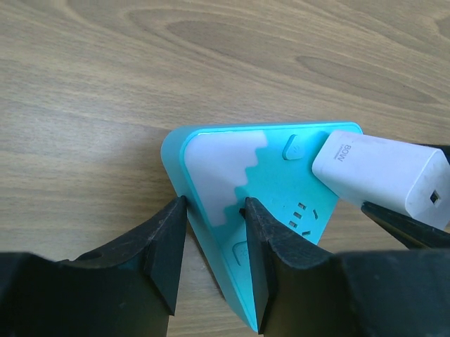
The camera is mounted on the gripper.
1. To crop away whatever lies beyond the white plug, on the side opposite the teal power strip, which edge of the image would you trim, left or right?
Right.
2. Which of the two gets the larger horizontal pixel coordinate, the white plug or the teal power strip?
The white plug.
